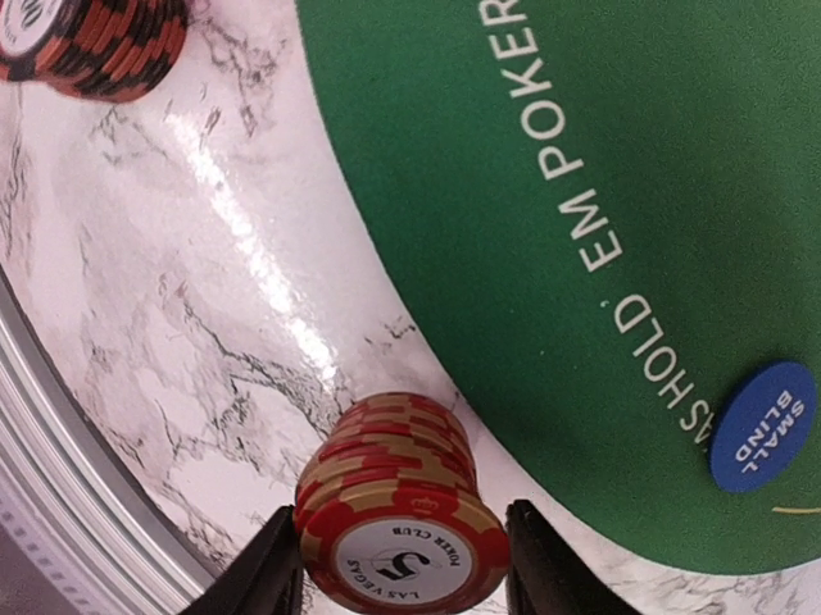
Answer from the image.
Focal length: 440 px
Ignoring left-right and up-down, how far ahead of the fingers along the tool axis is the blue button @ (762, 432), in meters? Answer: 0.014
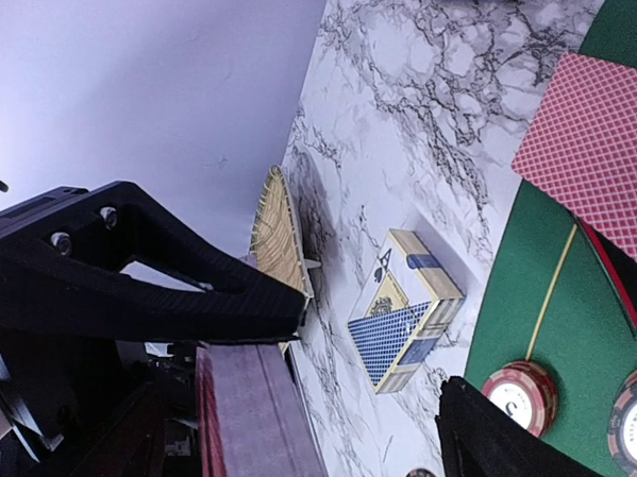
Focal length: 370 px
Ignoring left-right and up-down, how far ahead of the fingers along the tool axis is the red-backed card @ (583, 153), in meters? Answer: 0.050
